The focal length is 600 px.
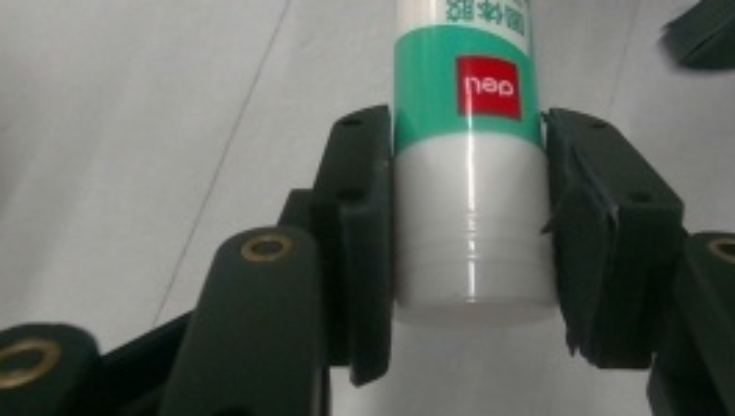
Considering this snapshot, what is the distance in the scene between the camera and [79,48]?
0.533 feet

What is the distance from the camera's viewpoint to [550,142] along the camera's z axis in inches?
3.64

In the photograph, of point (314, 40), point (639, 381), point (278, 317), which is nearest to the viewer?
point (278, 317)

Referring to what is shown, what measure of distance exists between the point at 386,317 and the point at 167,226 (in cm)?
8.8

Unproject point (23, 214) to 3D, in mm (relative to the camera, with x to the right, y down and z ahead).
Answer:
(-82, 2, 153)

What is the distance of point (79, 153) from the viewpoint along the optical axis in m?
0.156

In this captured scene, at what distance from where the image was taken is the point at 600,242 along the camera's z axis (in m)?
0.073

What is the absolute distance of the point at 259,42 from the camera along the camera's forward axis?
0.533 ft

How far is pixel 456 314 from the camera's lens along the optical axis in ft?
0.282

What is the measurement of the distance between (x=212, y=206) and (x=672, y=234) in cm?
11.1

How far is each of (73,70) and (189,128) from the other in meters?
0.034

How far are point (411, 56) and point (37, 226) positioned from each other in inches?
4.23

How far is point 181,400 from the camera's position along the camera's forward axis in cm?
5.4

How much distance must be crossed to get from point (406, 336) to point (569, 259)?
0.069 meters

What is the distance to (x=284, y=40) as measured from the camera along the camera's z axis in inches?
6.39

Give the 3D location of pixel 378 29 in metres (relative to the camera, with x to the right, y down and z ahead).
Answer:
(0.003, -0.048, 0.163)

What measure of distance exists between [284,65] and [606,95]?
87mm

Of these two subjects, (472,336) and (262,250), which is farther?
(472,336)

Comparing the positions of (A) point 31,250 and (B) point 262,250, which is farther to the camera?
(A) point 31,250

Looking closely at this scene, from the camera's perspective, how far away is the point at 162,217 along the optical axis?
15.2cm

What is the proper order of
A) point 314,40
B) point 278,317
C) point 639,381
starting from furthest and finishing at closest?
point 314,40 > point 639,381 > point 278,317

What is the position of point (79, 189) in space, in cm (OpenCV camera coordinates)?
(-7.0, -0.4, 15.4)

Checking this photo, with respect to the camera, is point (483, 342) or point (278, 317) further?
point (483, 342)
